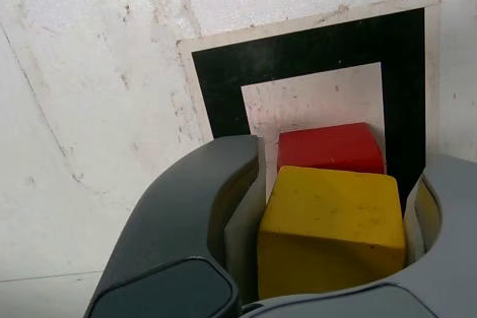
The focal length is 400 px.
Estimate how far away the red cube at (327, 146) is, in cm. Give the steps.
Actual span: about 4.2 cm
Endpoints: (280, 145), (379, 148)
Span in pixels = sqrt((379 - 280)^2 + (148 - 145)^2) = 99 px
Distance = focal length * actual span / span in pixels = 400 * 4.2 / 99 = 17.0 cm
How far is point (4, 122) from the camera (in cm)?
19.7
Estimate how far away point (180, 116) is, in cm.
18.9
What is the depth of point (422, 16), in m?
0.161
